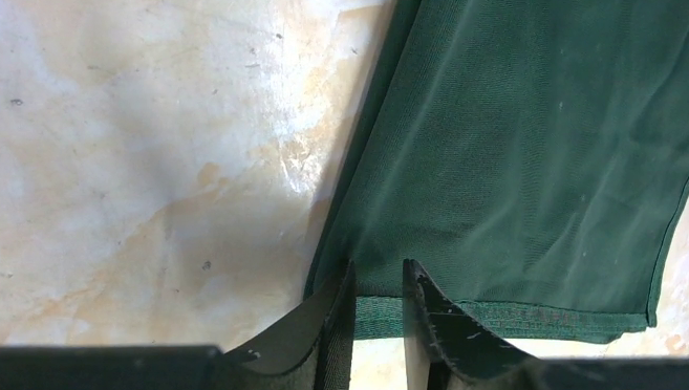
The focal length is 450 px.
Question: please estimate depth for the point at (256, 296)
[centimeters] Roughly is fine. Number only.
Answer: 14

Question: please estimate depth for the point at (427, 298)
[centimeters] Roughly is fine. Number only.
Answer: 11

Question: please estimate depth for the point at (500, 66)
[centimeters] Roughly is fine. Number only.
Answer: 16

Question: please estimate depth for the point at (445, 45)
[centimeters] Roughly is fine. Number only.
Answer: 15

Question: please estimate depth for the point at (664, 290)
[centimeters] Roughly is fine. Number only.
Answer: 30

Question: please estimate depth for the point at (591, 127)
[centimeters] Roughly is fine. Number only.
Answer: 20

